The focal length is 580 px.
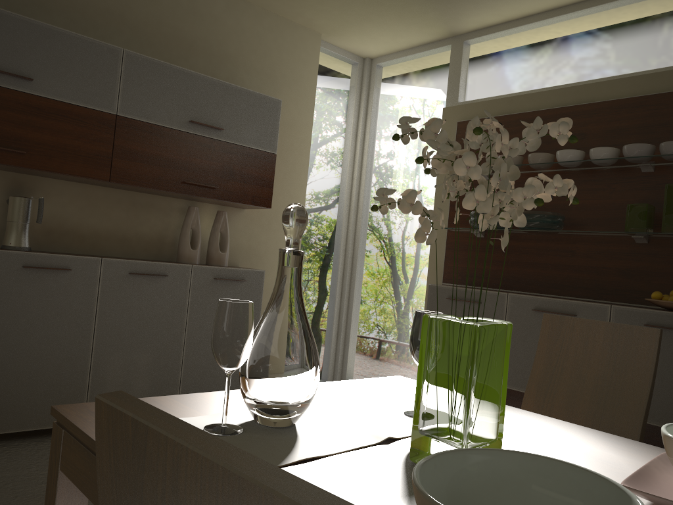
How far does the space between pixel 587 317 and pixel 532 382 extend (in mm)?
1522

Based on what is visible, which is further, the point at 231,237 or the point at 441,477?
the point at 231,237

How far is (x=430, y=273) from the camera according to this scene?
4.47 meters

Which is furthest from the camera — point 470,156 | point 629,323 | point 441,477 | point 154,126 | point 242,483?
point 154,126

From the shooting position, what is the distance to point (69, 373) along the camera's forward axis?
3.29 meters

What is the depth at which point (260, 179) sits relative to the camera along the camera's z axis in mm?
4086

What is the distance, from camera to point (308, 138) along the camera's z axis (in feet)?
15.7

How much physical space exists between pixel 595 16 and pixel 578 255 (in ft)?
5.21

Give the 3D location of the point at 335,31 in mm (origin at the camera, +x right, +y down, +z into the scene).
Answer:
(-8, -1802, 4748)

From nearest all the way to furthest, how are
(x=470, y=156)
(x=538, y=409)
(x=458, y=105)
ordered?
(x=470, y=156) < (x=538, y=409) < (x=458, y=105)

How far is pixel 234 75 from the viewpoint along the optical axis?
4299mm

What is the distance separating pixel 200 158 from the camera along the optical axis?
3.77m

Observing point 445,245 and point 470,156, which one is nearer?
point 470,156

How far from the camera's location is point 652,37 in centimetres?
353

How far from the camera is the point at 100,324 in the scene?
3391 mm

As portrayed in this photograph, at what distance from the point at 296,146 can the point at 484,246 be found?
1.70m

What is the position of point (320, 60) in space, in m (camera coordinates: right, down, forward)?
(-0.14, -1.64, 4.99)

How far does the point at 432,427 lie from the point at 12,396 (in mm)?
2890

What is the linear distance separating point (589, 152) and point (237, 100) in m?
2.25

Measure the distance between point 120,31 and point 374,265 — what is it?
2.67m

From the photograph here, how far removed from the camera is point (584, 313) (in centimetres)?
318

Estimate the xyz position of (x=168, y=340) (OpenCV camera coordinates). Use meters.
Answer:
(-1.06, 0.56, 3.68)

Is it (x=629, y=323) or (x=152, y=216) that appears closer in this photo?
(x=629, y=323)
